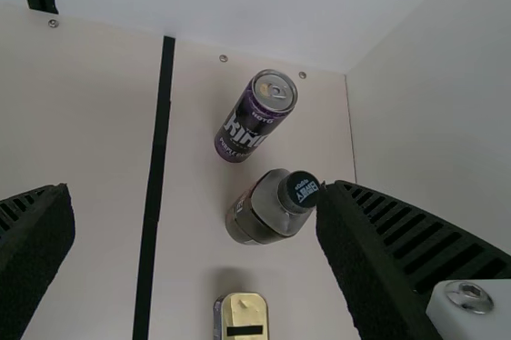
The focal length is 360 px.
(1) the bottle at x=262, y=215 how wide
1: 7 cm
2: 4 cm
Solution: 1: 7 cm
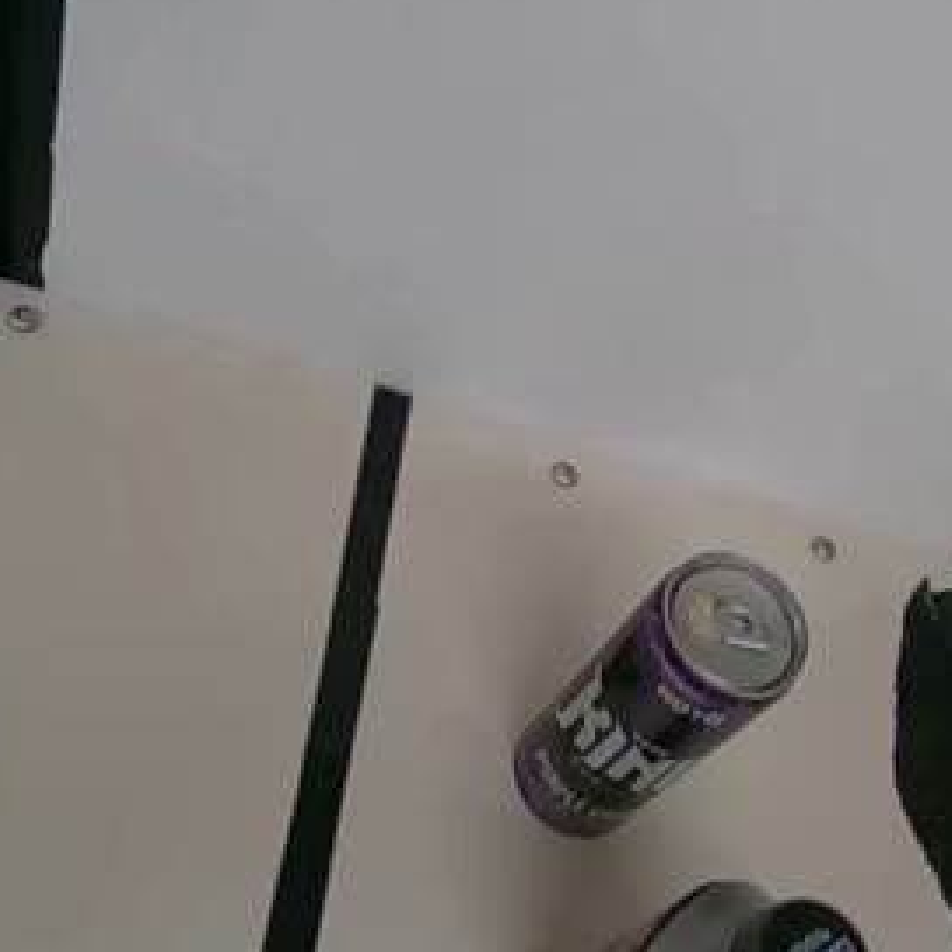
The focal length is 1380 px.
(2) the can at x=638, y=715 how wide
1: 14 cm
2: 8 cm
3: 22 cm
4: 5 cm
Solution: 4: 5 cm
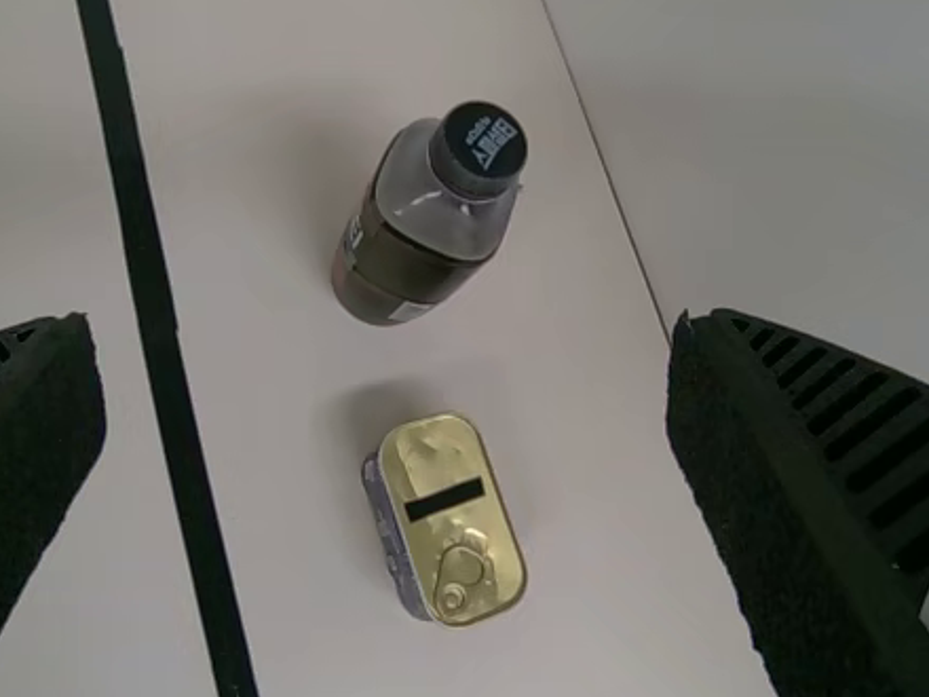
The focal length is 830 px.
(3) the nearby bottle at x=402, y=256 how wide
No need to be exact.
Solution: 7 cm.
